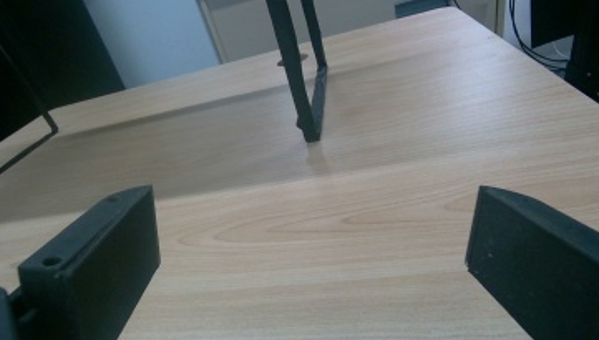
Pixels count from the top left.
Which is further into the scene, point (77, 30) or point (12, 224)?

Point (77, 30)

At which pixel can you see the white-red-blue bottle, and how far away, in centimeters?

Not in this picture

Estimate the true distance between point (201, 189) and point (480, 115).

About 20.2 centimetres

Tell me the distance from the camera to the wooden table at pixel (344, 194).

About 21.3 centimetres

